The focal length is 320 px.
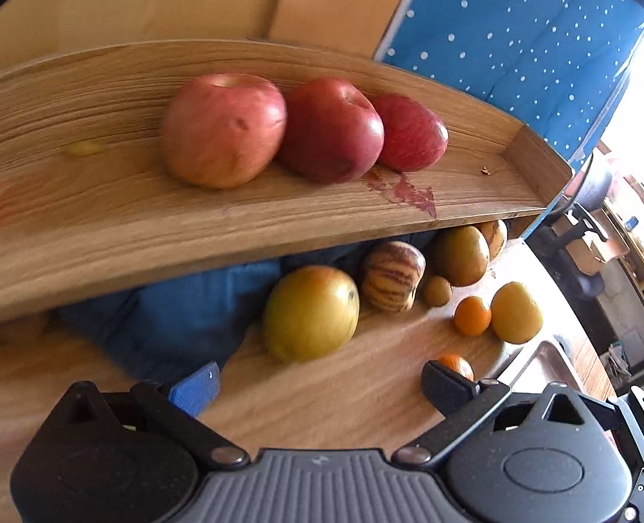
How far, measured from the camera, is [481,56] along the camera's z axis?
0.791 ft

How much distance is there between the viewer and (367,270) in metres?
0.222

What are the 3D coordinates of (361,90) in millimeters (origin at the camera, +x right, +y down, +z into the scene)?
(31, -135, 224)

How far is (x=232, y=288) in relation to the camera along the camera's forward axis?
0.523 ft

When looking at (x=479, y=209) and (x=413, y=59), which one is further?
(x=479, y=209)

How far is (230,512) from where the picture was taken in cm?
4.0

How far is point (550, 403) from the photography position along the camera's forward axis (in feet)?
0.219

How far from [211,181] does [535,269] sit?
1.393 ft

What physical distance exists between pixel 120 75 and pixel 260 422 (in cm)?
21.7

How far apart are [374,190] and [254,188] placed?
0.085 metres

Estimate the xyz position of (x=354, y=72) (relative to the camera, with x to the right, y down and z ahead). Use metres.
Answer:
(0.024, -0.144, 0.208)

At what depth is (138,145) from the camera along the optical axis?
16.4cm

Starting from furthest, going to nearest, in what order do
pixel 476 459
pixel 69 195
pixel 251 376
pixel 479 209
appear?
pixel 479 209 → pixel 251 376 → pixel 69 195 → pixel 476 459

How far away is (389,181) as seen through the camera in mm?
232

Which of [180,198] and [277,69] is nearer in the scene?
[180,198]

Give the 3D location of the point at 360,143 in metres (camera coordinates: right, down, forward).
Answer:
(0.022, -0.068, 0.174)

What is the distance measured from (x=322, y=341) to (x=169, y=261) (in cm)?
8.8

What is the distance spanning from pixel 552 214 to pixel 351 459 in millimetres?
1802

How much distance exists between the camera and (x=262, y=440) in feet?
0.506

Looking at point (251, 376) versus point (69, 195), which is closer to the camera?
point (69, 195)

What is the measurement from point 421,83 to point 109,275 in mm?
274

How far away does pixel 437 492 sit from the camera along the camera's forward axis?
1.81 inches

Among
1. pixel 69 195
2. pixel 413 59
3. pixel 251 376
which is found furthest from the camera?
pixel 413 59
